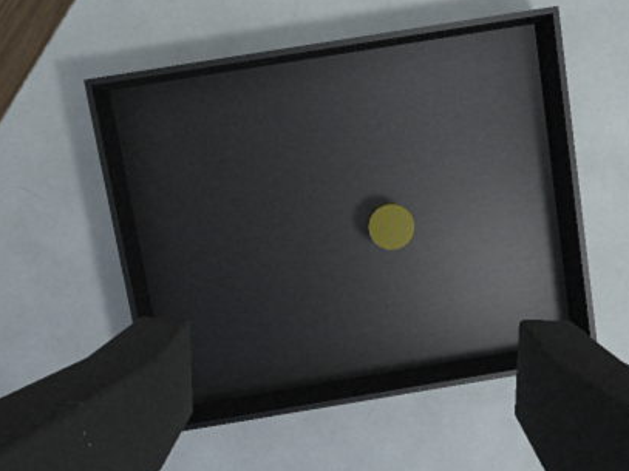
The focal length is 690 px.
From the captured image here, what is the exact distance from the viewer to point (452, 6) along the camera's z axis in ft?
1.46

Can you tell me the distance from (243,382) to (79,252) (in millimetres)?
140

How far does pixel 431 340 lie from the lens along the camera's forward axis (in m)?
0.47

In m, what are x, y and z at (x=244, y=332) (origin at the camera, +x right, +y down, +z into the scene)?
(-0.047, 0.066, 0.468)

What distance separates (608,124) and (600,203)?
5.3 centimetres

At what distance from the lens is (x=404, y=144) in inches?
17.80

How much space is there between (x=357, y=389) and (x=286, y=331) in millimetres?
62

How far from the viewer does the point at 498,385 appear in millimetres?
475

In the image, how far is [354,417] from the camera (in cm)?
47.8

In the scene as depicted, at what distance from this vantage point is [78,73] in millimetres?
450

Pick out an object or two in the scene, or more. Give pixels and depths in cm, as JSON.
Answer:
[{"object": "cap", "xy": [390, 226], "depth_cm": 44.0}, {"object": "tray", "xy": [297, 192], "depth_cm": 45.6}]

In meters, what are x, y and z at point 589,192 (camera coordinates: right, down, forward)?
(0.186, -0.029, 0.459)

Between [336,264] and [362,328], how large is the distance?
0.155 feet

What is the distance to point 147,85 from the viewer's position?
448 millimetres

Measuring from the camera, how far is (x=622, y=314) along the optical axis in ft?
1.54
